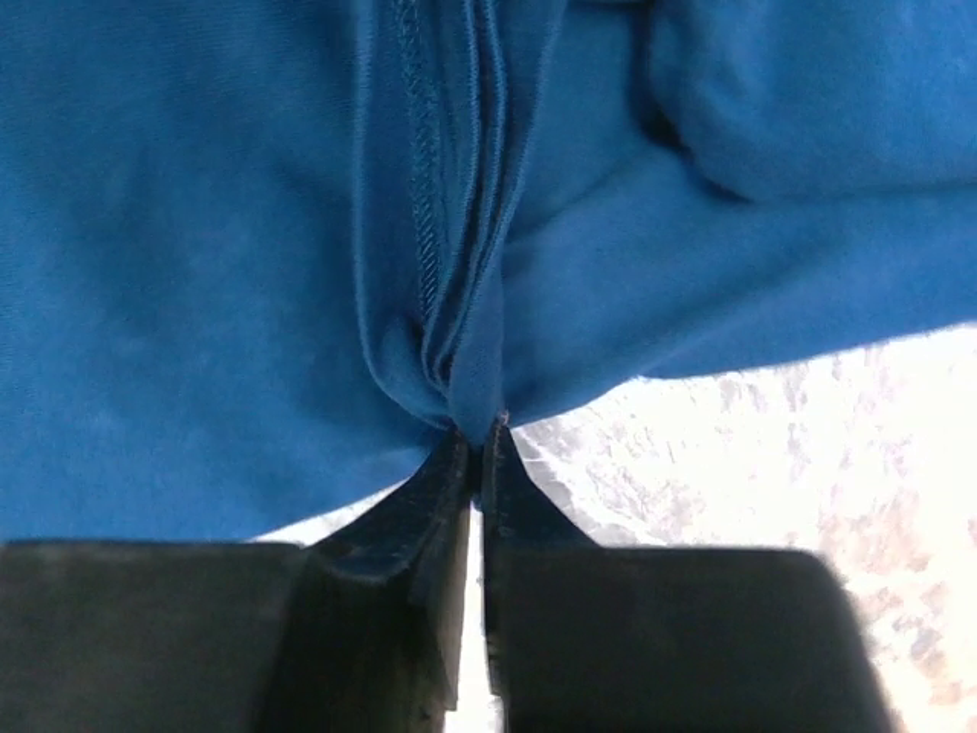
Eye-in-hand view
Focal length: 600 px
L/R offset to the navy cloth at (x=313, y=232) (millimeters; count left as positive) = 35
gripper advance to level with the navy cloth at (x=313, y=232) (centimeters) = 2
